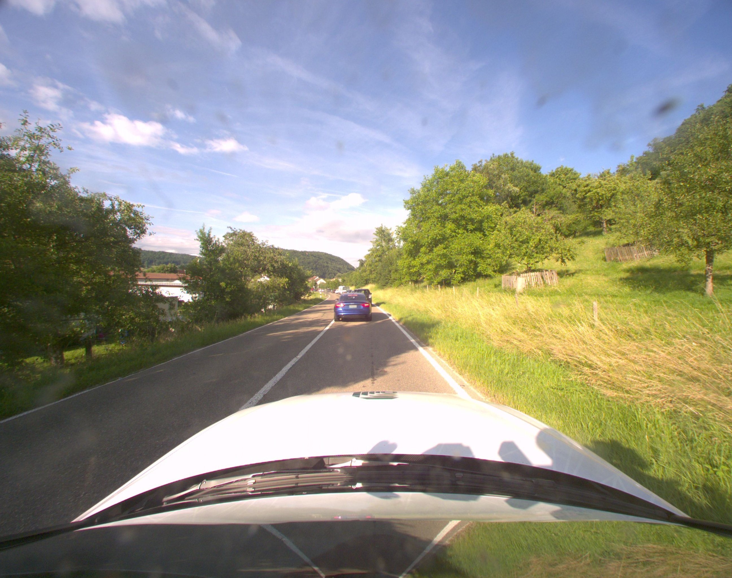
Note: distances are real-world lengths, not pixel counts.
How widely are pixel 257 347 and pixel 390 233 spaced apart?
2109 inches

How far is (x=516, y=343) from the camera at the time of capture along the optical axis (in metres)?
6.00

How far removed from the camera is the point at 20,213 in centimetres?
559

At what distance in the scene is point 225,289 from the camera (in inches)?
532

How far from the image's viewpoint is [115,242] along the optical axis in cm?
711

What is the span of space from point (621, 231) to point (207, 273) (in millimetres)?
25717

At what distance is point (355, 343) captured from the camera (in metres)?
7.81

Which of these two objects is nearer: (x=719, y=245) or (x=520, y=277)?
(x=719, y=245)

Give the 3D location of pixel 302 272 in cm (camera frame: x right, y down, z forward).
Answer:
(-816, -173, 3271)

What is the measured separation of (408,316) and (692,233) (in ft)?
32.5

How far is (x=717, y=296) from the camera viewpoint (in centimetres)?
789

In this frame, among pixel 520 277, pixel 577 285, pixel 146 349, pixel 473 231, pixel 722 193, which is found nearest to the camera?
pixel 146 349

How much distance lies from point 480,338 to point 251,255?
67.9ft

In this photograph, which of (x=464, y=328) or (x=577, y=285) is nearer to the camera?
(x=464, y=328)

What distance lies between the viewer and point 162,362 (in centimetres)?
609

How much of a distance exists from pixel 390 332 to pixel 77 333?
336 inches

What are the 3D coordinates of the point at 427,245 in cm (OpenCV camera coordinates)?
(513, -378, 2483)

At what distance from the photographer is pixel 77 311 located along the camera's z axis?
5741 millimetres

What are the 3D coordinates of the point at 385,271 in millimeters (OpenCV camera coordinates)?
(2742, -2834, 50885)

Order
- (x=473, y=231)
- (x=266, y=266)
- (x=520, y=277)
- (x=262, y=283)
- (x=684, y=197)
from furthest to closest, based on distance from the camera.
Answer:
(x=473, y=231), (x=266, y=266), (x=262, y=283), (x=520, y=277), (x=684, y=197)

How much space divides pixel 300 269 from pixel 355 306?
21.6m

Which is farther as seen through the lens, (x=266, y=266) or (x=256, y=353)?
(x=266, y=266)

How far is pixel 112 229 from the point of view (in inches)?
265
